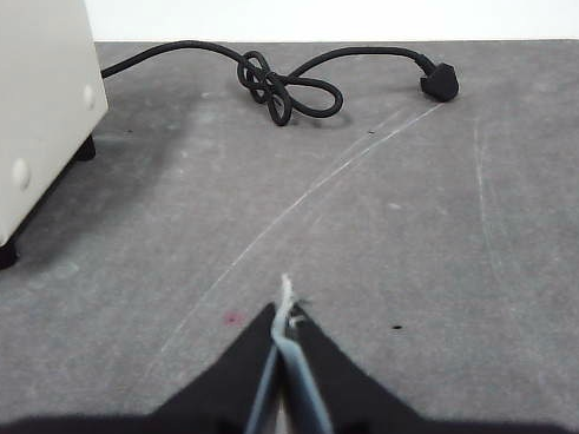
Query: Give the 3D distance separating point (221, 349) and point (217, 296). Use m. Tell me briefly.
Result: Around 0.040 metres.
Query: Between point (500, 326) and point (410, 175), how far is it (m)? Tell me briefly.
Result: Roughly 0.163 metres in a straight line.
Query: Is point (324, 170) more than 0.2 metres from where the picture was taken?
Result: yes
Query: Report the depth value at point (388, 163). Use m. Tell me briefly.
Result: 0.437 metres from the camera.
